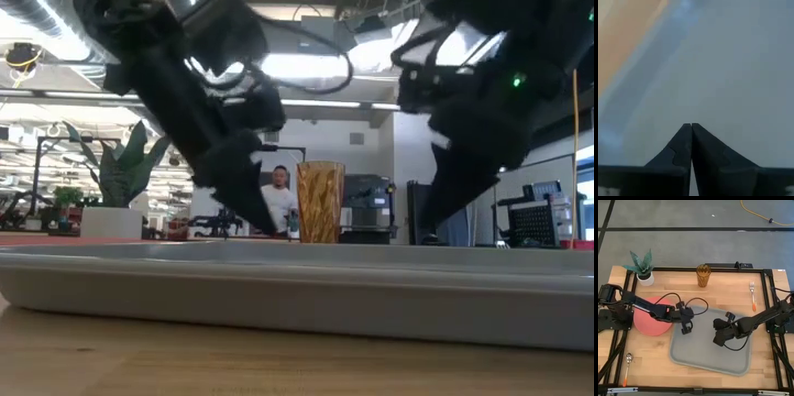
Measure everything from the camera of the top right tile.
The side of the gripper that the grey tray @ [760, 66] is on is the right.
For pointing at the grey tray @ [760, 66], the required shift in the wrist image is up.
